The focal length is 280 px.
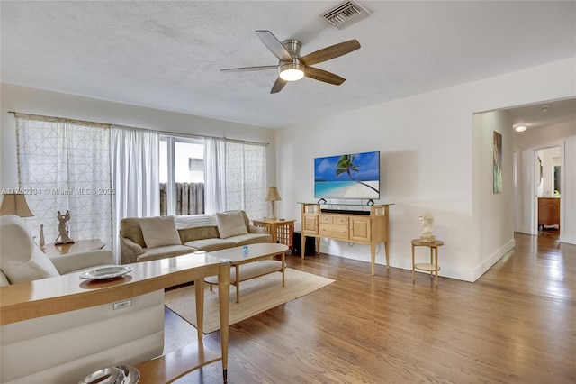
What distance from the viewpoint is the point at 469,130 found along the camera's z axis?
3738mm

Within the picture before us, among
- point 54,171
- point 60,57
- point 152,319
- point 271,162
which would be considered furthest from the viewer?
point 271,162

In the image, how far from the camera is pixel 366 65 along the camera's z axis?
10.2 feet

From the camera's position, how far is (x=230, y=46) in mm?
2629

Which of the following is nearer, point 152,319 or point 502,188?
point 152,319

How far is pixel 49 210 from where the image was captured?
146 inches

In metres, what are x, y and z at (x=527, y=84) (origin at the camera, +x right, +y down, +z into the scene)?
(2.77, -1.24, 3.27)

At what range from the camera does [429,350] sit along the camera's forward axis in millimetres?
2207

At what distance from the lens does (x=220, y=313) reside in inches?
73.4

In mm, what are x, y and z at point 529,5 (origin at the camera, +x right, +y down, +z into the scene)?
(1773, -1364, 2078)

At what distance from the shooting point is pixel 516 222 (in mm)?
7480

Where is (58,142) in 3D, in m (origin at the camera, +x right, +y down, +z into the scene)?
(-3.07, -0.65, 3.78)

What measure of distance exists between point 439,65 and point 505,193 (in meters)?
3.60

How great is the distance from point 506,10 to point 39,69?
4502 millimetres

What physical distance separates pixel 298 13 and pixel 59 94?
3595mm

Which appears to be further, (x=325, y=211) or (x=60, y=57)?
(x=325, y=211)

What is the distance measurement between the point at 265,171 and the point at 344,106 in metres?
2.29

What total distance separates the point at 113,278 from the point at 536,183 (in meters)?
9.02

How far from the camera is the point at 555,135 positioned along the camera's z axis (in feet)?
20.9

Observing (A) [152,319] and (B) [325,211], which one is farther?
(B) [325,211]

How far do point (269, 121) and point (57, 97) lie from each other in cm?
336

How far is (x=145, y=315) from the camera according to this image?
1769mm

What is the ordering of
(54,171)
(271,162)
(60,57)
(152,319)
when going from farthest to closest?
(271,162) > (54,171) > (60,57) > (152,319)
